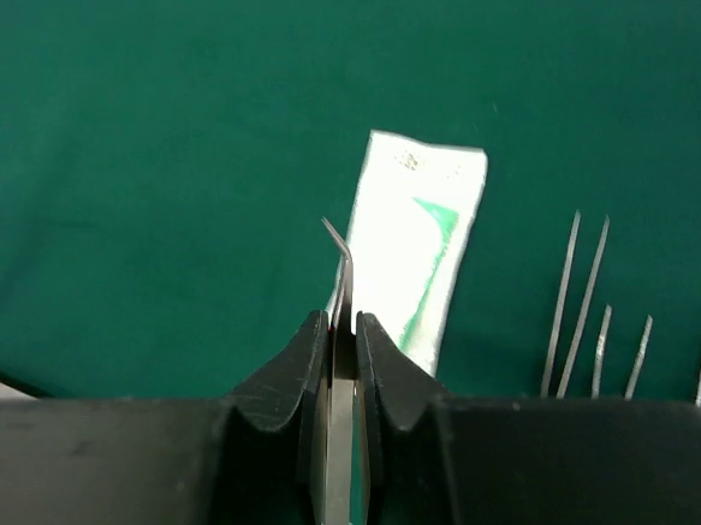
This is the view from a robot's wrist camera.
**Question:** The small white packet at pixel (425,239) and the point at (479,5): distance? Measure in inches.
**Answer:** 4.8

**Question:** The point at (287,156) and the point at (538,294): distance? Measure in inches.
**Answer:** 5.7

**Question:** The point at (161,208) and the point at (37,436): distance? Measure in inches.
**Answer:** 10.4

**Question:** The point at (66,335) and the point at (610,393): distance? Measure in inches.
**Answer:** 11.7

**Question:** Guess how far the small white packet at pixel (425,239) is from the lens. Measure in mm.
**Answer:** 231

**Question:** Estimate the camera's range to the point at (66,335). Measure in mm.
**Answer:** 288

